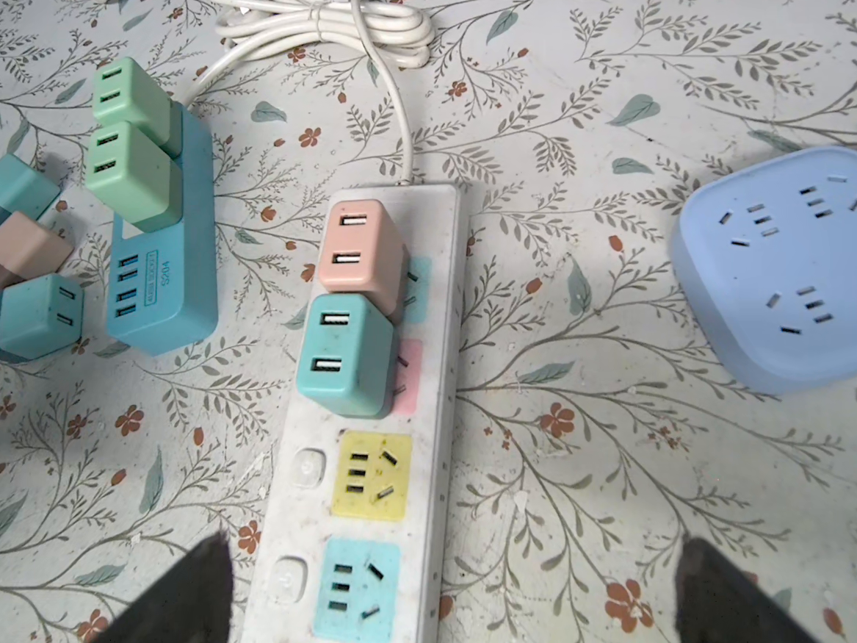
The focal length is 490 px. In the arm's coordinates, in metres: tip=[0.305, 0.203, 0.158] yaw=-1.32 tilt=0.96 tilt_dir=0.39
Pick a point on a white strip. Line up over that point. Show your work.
White strip: at (431, 478)
Going straight down, the gripper lands at: (513, 558)
Offset right in the picture ~ -0.032 m
Offset up in the picture ~ 0.029 m
Picture right, in the arm's axes = (cos(yaw), sin(yaw)) = (cos(-1.32), sin(-1.32)) = (0.248, -0.969)
Picture up, in the arm's axes = (-sin(yaw), cos(yaw)) = (0.969, 0.248)
Move = offset right * picture right + offset up * picture up = -0.032 * (0.248, -0.969) + 0.029 * (0.969, 0.248) = (0.020, 0.038) m
New position = tip + move = (0.305, 0.203) + (0.020, 0.038) = (0.325, 0.241) m
Distance to move = sqrt(0.020**2 + 0.038**2) = 0.043 m
Lined up before the move (within 0.02 m)? 0.043 >= 0.02, so no
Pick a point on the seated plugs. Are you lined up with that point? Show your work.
Seated plugs: at (343, 356)
Going straight down, the gripper lands at: (513, 558)
Offset right in the picture ~ -0.056 m
Offset up in the picture ~ 0.066 m
Picture right, in the arm's axes = (cos(yaw), sin(yaw)) = (cos(-1.32), sin(-1.32)) = (0.248, -0.969)
Picture up, in the arm's axes = (-sin(yaw), cos(yaw)) = (0.969, 0.248)
Move = offset right * picture right + offset up * picture up = -0.056 * (0.248, -0.969) + 0.066 * (0.969, 0.248) = (0.050, 0.071) m
New position = tip + move = (0.305, 0.203) + (0.050, 0.071) = (0.355, 0.274) m
Distance to move = sqrt(0.050**2 + 0.071**2) = 0.087 m
Lined up (within 0.02 m)? 0.087 >= 0.02, so no
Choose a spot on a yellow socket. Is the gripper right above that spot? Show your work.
Yellow socket: at (372, 474)
Going straight down, the gripper lands at: (513, 558)
Offset right in the picture ~ -0.058 m
Offset up in the picture ~ 0.031 m
Picture right, in the arm's axes = (cos(yaw), sin(yaw)) = (cos(-1.32), sin(-1.32)) = (0.248, -0.969)
Picture up, in the arm's axes = (-sin(yaw), cos(yaw)) = (0.969, 0.248)
Move = offset right * picture right + offset up * picture up = -0.058 * (0.248, -0.969) + 0.031 * (0.969, 0.248) = (0.016, 0.064) m
New position = tip + move = (0.305, 0.203) + (0.016, 0.064) = (0.321, 0.267) m
Distance to move = sqrt(0.016**2 + 0.064**2) = 0.066 m
Lined up (within 0.02 m)? 0.066 >= 0.02, so no
